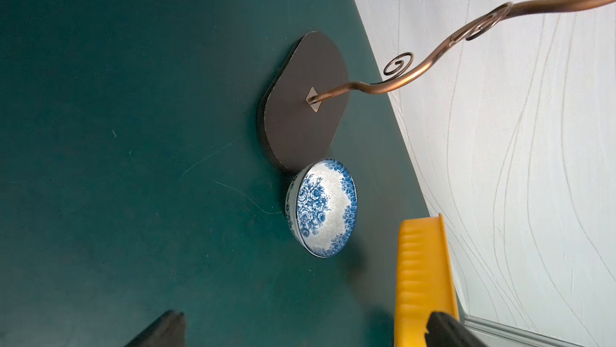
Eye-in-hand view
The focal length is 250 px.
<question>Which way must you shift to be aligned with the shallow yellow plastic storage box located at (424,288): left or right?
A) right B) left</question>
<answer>A</answer>
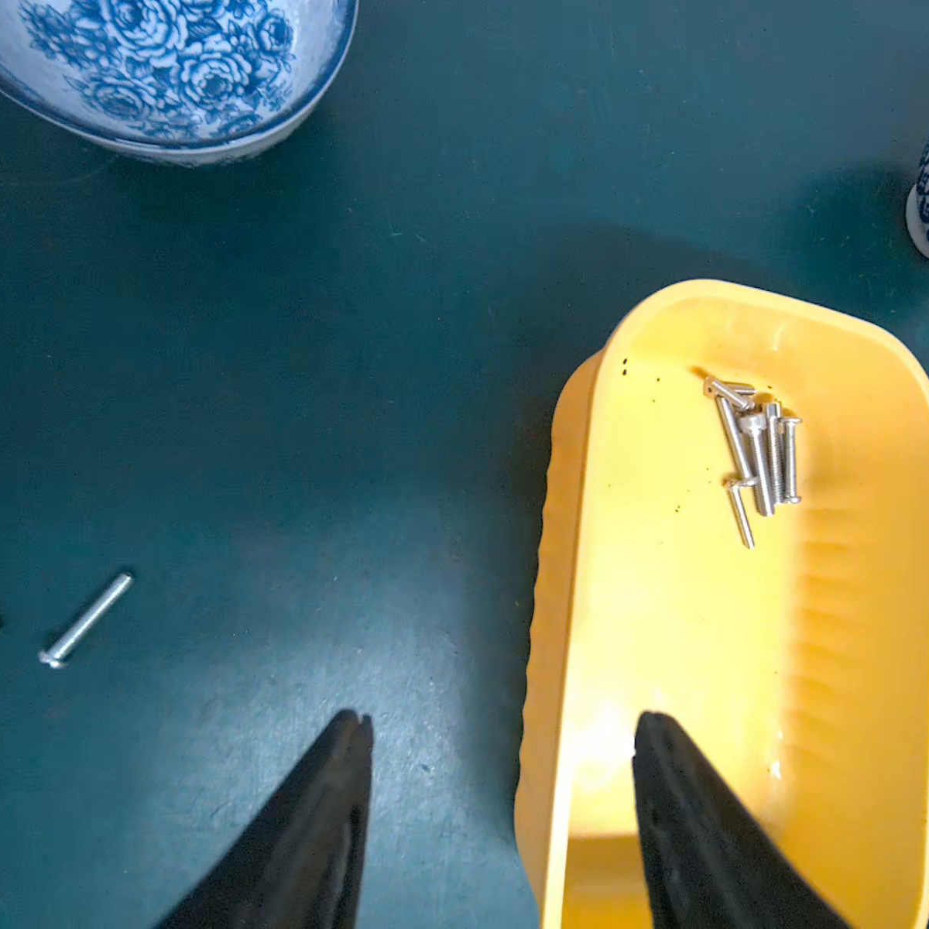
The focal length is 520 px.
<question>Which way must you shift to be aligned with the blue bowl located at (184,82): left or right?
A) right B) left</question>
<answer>B</answer>
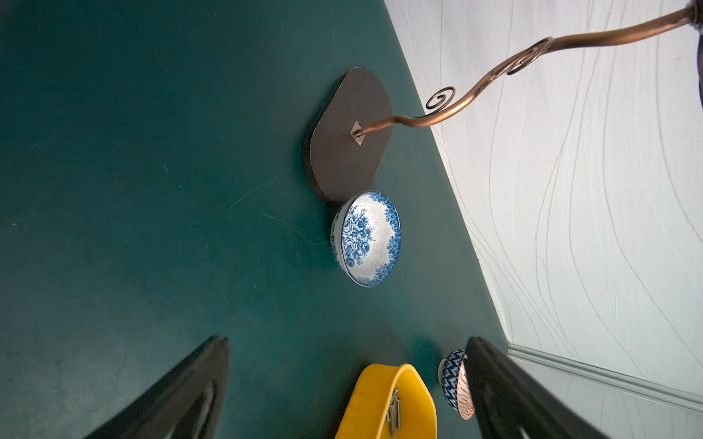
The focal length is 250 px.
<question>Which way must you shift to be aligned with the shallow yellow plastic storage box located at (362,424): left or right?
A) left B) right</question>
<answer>B</answer>
